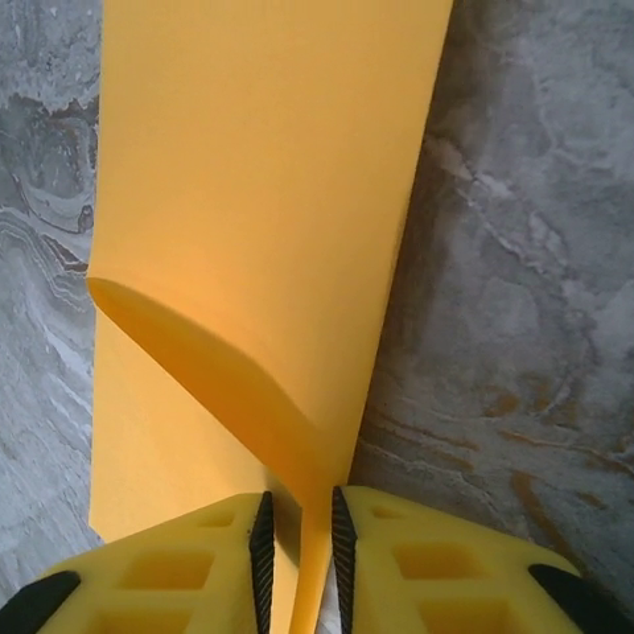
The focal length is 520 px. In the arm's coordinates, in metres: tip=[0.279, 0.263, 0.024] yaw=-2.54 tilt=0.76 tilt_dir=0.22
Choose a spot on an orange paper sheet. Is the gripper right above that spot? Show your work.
Orange paper sheet: at (263, 122)
Where the gripper would land: (332, 493)
Gap right in the image ≈ -0.014 m
Gap up in the image ≈ 0.070 m
Image right, in the arm's axes = (cos(yaw), sin(yaw)) = (cos(-2.54), sin(-2.54)) = (-0.824, -0.566)
Image up, in the arm's axes = (-sin(yaw), cos(yaw)) = (0.566, -0.824)
Move = gap right × image right + gap up × image up = -0.014 × (-0.824, -0.566) + 0.070 × (0.566, -0.824) = (0.051, -0.050) m
New position = tip + move = (0.279, 0.263) + (0.051, -0.050) = (0.330, 0.213) m
Length of the move = √(0.051² + (-0.050)²) = 0.071 m
Lined up (within 0.02 m)? 0.071 ≥ 0.02, so no
